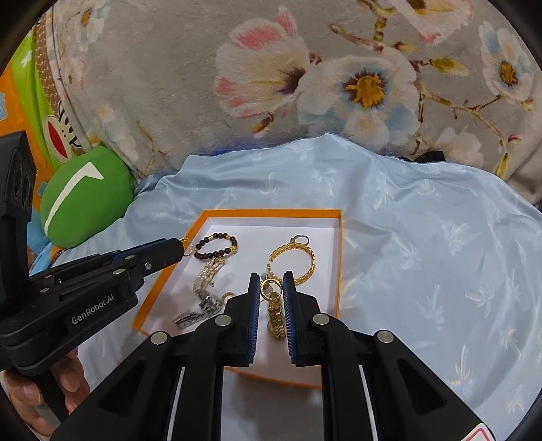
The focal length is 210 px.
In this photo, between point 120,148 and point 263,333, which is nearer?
point 263,333

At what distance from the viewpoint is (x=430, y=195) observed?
24.1 centimetres

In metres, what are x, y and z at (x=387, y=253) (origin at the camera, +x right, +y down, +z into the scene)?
(0.133, 0.030, 0.216)

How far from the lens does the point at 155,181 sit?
0.502 m

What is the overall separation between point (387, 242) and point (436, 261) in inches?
2.80

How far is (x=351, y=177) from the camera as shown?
11.27 inches

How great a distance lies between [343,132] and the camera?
32.8 cm

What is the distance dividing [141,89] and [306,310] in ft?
1.618

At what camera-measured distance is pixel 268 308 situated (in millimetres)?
202

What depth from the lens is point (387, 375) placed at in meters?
0.048

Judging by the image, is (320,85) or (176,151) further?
(176,151)

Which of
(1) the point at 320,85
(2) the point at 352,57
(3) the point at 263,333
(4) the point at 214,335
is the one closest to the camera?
(4) the point at 214,335

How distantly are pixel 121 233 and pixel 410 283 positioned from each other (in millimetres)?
505

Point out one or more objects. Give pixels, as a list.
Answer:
- green plush (85, 200)
- gold hoop (270, 284)
- silver chain (203, 288)
- orange-rimmed white box (335, 258)
- gold chain bracelet (298, 260)
- gold watch-style band (276, 319)

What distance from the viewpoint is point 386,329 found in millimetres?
162

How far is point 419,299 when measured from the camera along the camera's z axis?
17.3 cm

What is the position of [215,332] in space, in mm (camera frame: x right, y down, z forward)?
(-22, 39, 70)

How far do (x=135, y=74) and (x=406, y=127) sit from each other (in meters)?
0.540
